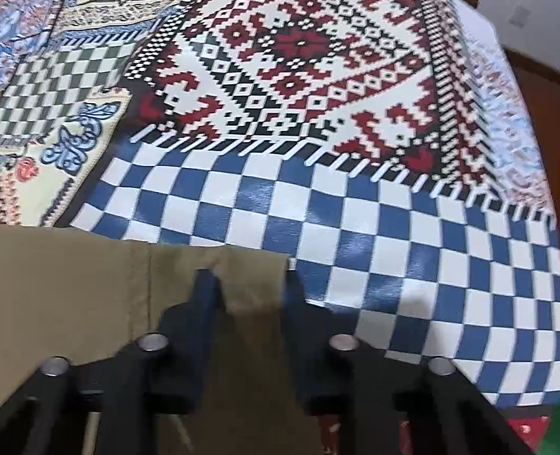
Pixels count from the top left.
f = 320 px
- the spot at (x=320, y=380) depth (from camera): 7 centimeters
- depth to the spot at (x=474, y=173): 16 centimeters
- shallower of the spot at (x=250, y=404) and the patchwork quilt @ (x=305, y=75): the spot at (x=250, y=404)
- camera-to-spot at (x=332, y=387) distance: 7 centimeters
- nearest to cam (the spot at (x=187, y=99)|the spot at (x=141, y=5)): the spot at (x=187, y=99)
